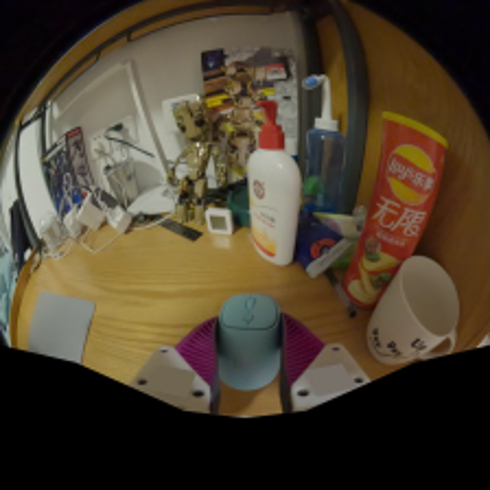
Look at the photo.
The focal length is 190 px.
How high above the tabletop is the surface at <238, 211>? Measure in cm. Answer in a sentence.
Its height is 3 centimeters.
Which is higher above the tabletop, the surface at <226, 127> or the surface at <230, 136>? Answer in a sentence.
The surface at <226, 127> is higher.
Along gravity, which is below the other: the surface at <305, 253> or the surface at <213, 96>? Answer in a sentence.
The surface at <305, 253> is lower.
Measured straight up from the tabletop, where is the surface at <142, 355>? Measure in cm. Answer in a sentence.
Its height is 0 centimeters.
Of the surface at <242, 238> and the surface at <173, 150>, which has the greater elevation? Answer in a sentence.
It's the surface at <173, 150>.
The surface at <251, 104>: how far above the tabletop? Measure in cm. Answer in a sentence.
It's 21 centimeters up.
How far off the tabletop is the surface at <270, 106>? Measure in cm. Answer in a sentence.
Its height is 20 centimeters.
